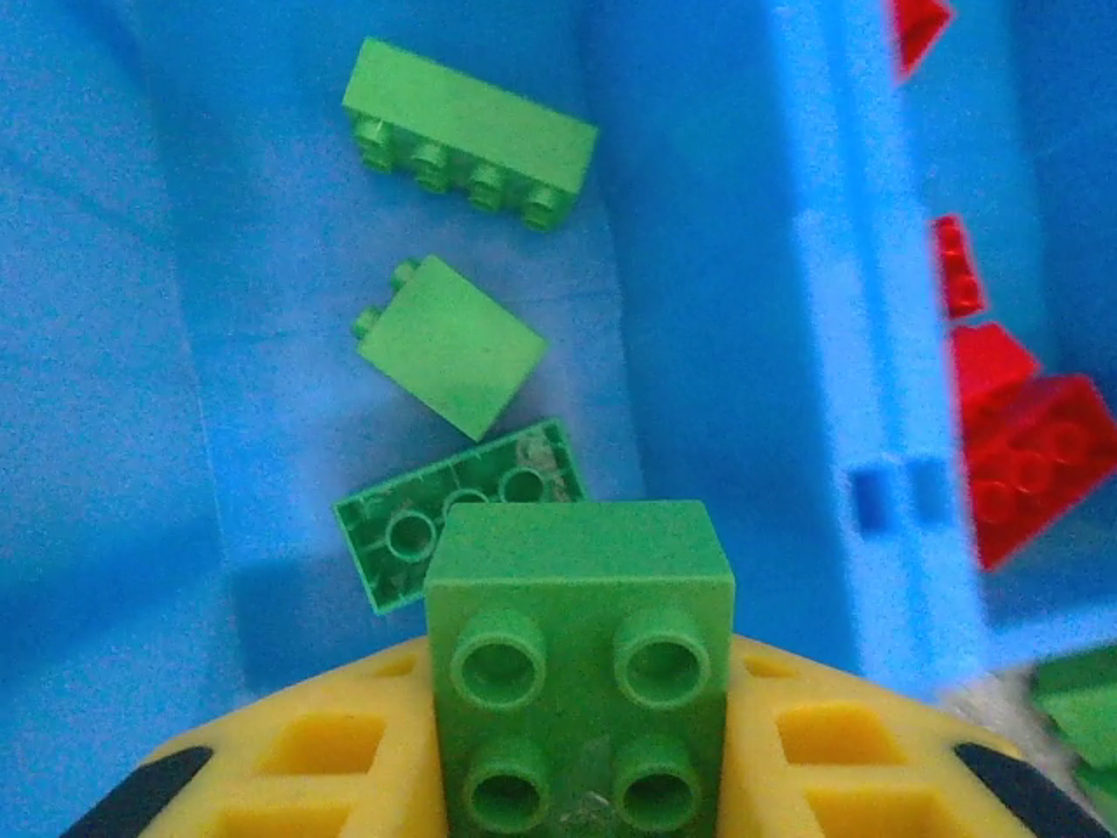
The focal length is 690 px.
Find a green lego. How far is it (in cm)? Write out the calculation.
Position in the image: (428, 121)
Edge pixels: (345, 91), (582, 186)
Size in the image = √((582 − 345)² + (186 − 91)²) = 255 px
Actual size ≈ 6.4 cm
Depth = focal length × actual size / size in the image = 690 × 6.4 / 255 = 17.3 cm
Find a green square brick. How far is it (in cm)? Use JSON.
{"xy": [1072, 688], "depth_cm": 22.4}
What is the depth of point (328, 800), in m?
0.057
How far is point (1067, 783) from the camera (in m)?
0.241
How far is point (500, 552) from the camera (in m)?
0.073
